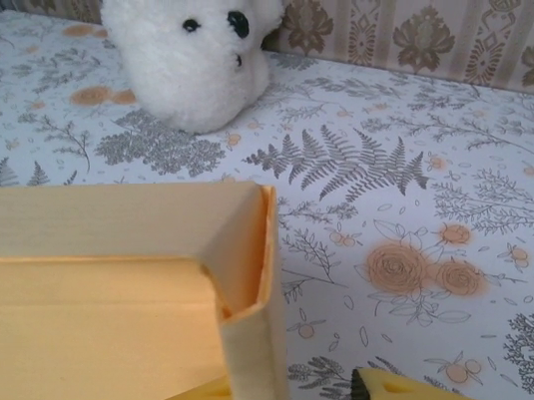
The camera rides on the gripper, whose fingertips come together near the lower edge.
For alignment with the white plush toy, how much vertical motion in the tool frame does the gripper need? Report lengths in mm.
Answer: up 70mm
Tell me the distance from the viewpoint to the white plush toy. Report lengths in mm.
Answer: 308mm
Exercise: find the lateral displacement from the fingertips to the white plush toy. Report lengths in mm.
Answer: left 87mm
